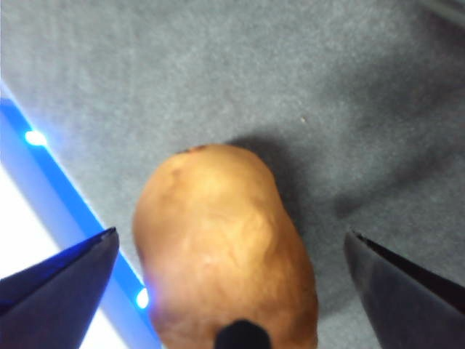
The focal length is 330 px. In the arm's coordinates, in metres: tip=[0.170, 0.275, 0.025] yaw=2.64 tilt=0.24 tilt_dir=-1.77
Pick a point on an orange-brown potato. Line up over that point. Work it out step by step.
Orange-brown potato: pixel (225, 258)
Spot straight below the gripper: (237, 236)
Gap right in the picture ≈ 0.000 m
Gap up in the picture ≈ 0.009 m, after correcting for the viewing angle (in raw pixels, the point is below the landing spot)
Picture right, in the arm's axes = (cos(yaw), sin(yaw)) = (cos(2.64), sin(2.64)) = (-0.877, 0.481)
Picture up, in the arm's axes = (-sin(yaw), cos(yaw)) = (-0.481, -0.877)
Move = gap right × picture right + gap up × picture up = 0.000 × (-0.877, 0.481) + 0.009 × (-0.481, -0.877) = (-0.004, -0.008) m
Goal = tip + move = (0.170, 0.275) + (-0.004, -0.008) = (0.166, 0.267) m
Length of the move = √((-0.004)² + (-0.008)²) = 0.009 m
Lined up to begin with (within 0.02 m)? 0.009 < 0.02, so yes
